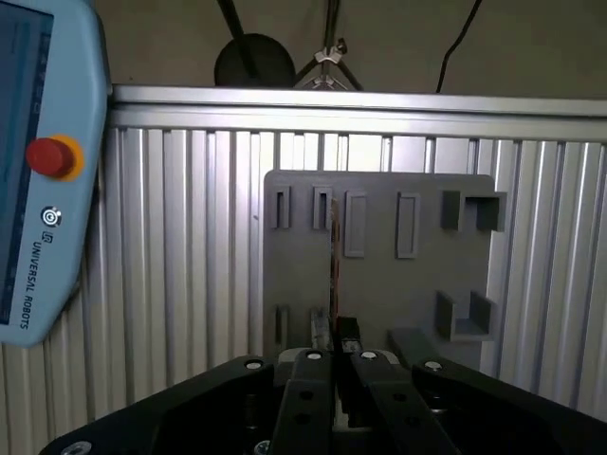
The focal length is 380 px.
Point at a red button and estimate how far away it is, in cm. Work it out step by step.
Pixel: (49, 156)
Edges: (42, 173), (58, 140)
Size in the image = sqrt((58 - 42)**2 + (173 - 140)**2) = 37 px
Actual size ~ 2.8 cm
Depth = focal length * actual size / size in the image = 380 * 2.8 / 37 = 28.8 cm
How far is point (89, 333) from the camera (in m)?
0.360
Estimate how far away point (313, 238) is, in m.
0.338
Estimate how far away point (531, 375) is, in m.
0.362
